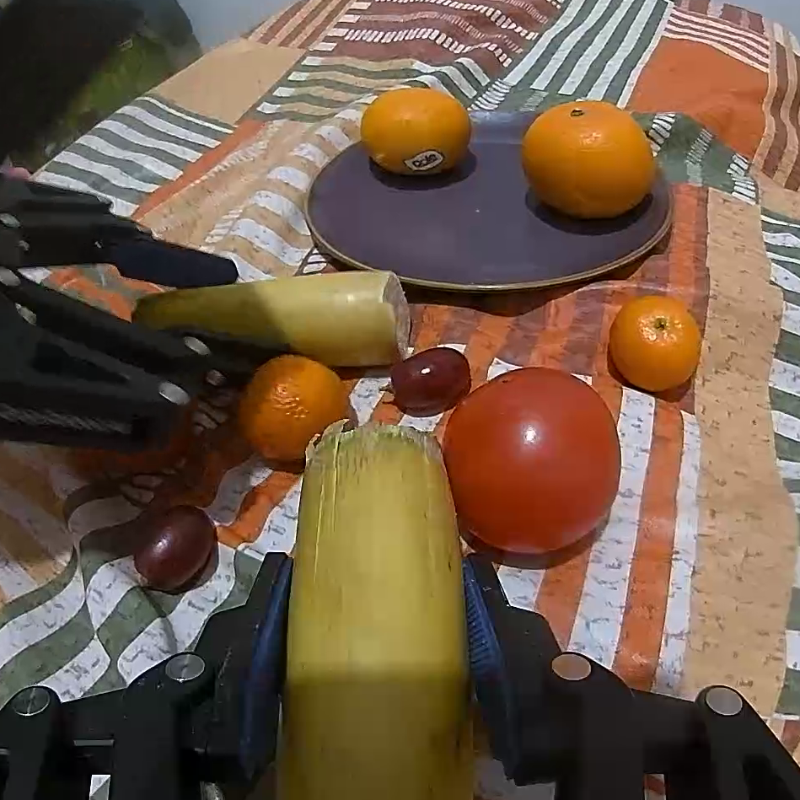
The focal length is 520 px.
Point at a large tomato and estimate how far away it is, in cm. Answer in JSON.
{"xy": [529, 445], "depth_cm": 11.9}
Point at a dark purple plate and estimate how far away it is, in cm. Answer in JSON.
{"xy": [469, 228], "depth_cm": 23.8}
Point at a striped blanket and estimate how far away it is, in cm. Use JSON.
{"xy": [791, 544], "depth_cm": 11.2}
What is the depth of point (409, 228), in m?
0.25
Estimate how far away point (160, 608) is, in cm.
13.9
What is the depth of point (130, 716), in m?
0.06
